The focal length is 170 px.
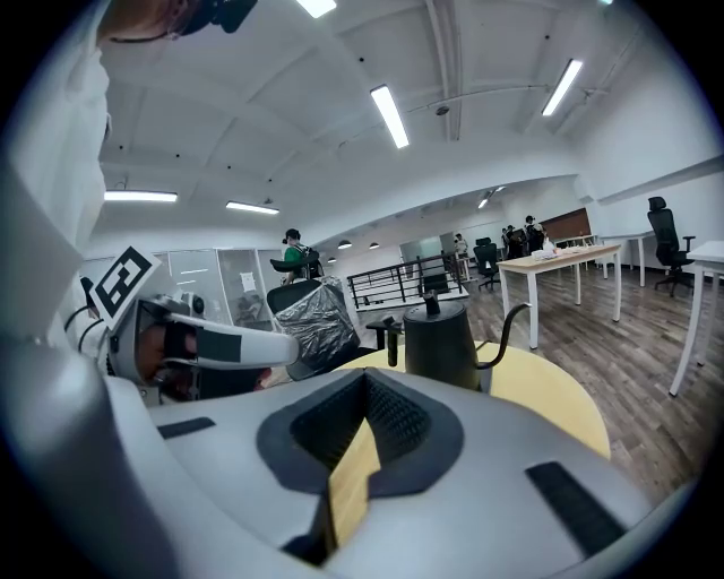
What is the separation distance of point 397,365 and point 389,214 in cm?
398.6

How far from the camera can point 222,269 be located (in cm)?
367.8

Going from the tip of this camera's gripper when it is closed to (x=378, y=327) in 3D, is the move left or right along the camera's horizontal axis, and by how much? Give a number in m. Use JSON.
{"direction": "right", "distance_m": 0.101}

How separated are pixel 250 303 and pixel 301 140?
4149mm

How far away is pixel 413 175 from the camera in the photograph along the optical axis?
11.398 ft

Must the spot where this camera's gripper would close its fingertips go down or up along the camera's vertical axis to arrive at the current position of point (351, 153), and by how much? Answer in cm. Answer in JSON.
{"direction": "up", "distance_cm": 304.1}

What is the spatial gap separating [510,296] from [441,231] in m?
3.352

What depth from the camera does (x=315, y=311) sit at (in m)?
1.116

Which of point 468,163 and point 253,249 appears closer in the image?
point 468,163

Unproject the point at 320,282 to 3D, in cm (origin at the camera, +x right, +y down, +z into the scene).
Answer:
(-31.7, -3.1, 123.3)

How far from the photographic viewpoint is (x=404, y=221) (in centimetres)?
549.7

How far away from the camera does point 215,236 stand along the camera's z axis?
3.570 metres

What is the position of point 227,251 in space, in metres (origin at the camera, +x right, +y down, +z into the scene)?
(-3.659, -0.937, 3.840)

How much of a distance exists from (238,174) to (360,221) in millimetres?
3150

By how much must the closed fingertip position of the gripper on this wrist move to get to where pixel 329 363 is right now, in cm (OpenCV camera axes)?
(-21.9, 46.4, 96.1)

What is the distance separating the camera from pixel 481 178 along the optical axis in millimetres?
2870

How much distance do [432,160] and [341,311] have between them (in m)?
4.056

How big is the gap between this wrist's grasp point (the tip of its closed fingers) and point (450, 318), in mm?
194

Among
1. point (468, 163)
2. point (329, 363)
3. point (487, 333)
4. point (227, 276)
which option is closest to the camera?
point (329, 363)

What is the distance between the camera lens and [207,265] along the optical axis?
3356 mm

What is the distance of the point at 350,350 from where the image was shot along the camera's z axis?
1174 mm

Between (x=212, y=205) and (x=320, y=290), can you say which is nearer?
(x=320, y=290)

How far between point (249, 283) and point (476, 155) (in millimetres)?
6511

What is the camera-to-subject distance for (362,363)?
517 millimetres

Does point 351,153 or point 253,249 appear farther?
point 253,249

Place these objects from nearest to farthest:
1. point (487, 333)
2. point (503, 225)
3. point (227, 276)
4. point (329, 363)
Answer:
point (329, 363)
point (487, 333)
point (227, 276)
point (503, 225)

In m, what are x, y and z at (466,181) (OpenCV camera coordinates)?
(2.237, -2.280, 3.025)
